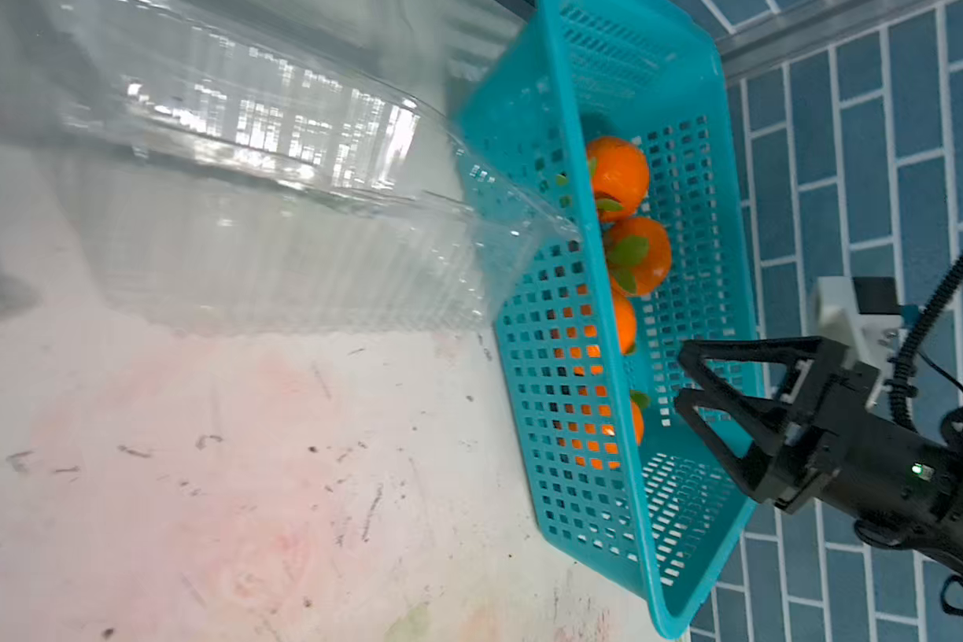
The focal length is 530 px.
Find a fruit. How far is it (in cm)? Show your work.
Position in the image: (635, 242)
Endpoints: (632, 217), (646, 295)
Span in the image = √((646 - 632)² + (295 - 217)²) = 79 px
Actual span ≈ 5.8 cm
Distance from the camera = focal length × actual span / span in the image = 530 × 5.8 / 79 = 38.9 cm
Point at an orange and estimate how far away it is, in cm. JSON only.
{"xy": [619, 167], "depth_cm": 38.9}
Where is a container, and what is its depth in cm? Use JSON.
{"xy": [609, 65], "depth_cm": 38.1}
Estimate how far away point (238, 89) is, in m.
0.231
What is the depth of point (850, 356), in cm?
29.5
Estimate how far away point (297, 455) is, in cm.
24.5
